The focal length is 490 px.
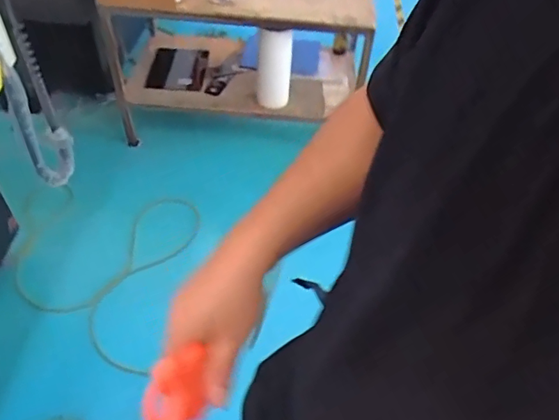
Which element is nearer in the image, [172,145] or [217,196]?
[172,145]

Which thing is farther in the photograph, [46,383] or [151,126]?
[151,126]

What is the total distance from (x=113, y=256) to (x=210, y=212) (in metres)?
0.46

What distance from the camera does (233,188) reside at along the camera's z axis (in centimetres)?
220.9

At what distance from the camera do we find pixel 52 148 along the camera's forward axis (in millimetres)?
1369

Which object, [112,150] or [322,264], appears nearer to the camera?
[322,264]

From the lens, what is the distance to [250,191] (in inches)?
89.54

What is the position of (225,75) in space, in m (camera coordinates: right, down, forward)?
(-0.211, -0.523, 1.930)

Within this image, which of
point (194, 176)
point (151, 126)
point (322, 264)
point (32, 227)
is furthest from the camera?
point (194, 176)

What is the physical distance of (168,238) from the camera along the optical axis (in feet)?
5.37

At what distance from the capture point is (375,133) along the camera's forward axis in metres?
0.43

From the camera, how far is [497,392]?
22.2 centimetres

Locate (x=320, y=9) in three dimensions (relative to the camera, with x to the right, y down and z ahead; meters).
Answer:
(0.127, -0.617, 1.523)

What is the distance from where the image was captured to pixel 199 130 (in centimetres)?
198.3

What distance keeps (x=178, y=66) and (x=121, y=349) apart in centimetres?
122.7

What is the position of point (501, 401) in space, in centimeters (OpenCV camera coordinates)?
(9.9, 8.5, 21.9)

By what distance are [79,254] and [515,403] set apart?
1.86 m

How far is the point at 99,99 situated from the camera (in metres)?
2.14

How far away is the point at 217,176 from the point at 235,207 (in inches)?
7.21

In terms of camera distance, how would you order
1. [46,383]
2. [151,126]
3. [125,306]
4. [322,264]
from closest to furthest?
1. [322,264]
2. [46,383]
3. [125,306]
4. [151,126]

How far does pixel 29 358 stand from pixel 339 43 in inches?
59.43

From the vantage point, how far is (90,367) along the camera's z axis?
134.4cm

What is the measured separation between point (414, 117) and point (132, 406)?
1.26m
